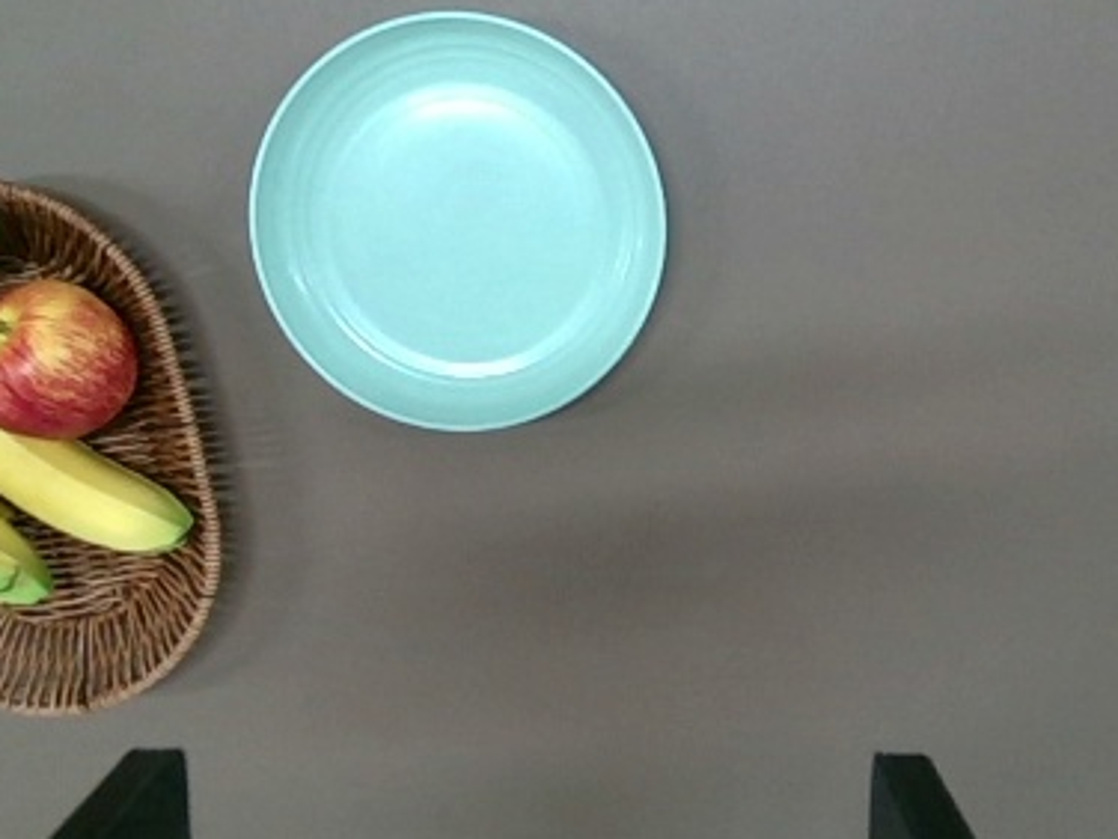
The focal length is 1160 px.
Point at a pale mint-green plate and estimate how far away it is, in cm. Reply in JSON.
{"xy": [456, 206], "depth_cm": 56.0}
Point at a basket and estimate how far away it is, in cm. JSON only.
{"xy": [117, 623], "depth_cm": 60.8}
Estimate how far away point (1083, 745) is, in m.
0.60
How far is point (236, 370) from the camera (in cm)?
58.8
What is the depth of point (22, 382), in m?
0.52
